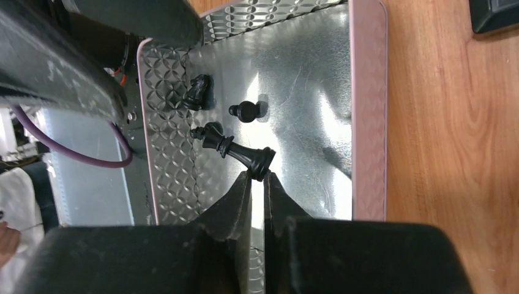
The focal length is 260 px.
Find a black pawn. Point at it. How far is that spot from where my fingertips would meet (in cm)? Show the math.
Where the fingertips would meet: at (246, 177), depth ~ 14.9 cm
Black pawn: at (245, 110), depth ~ 19.0 cm
Forward = object depth - fingertip depth = 19.0 - 14.9 = 4.1 cm
Right of the fingertips ~ -0.2 cm
Down from the fingertips ~ -4.3 cm
Total distance = sqrt(forward**2 + right**2 + down**2) = sqrt(4.1**2 + (-0.2)**2 + (-4.3)**2) = 5.9 cm
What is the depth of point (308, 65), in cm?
16.3
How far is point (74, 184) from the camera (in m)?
0.527
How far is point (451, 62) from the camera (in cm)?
12.1
